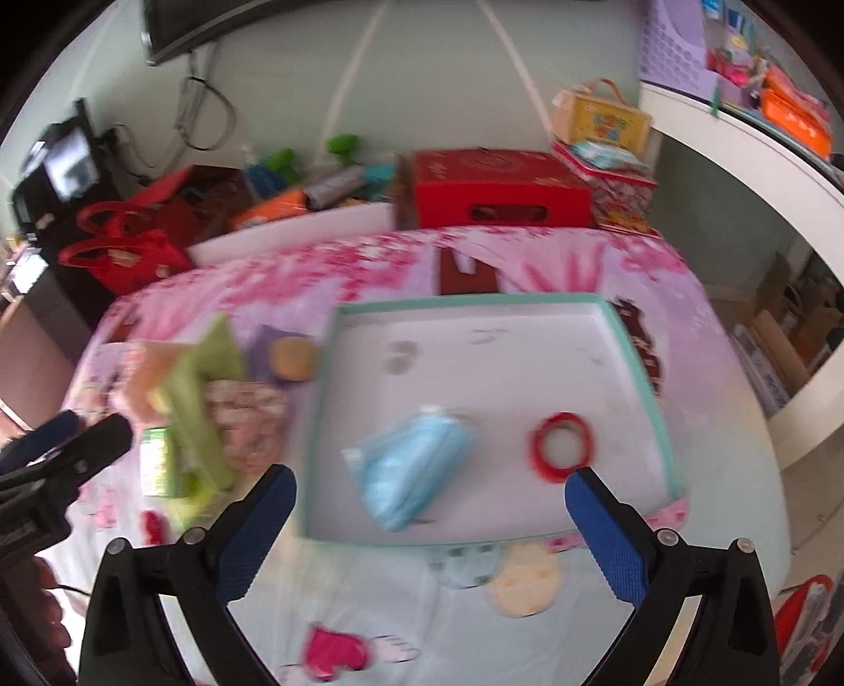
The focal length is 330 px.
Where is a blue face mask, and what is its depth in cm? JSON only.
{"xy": [402, 467], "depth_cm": 21.1}
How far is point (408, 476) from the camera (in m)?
0.207
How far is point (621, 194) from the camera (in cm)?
52.2
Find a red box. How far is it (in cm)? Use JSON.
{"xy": [476, 184], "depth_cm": 48.1}
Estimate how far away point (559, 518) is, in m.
0.213
